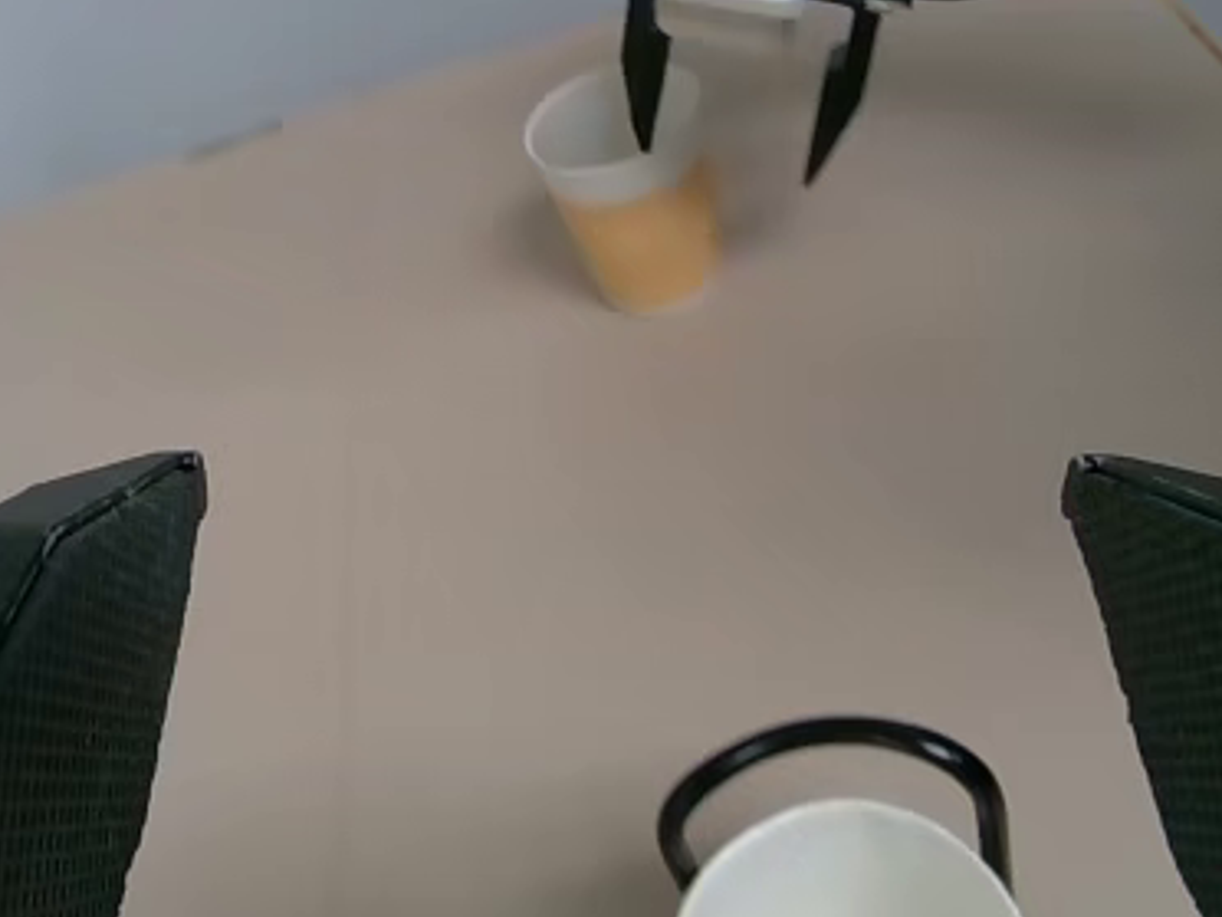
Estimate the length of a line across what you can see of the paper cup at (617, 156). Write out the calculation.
True size ≈ 9.7 cm
Endpoints: (605, 70), (641, 314)
Size in the image = sqrt((641 - 605)^2 + (314 - 70)^2) = 247 px
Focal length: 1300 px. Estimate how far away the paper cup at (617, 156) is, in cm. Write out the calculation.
Depth = focal length * true size / size in the image = 1300 * 9.7 / 247 = 51.1 cm
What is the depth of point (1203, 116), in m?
0.492
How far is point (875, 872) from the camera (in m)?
0.279
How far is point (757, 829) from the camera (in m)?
0.276
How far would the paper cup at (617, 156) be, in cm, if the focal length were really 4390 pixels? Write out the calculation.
Depth = focal length * true size / size in the image = 4390 * 9.7 / 247 = 172.4 cm
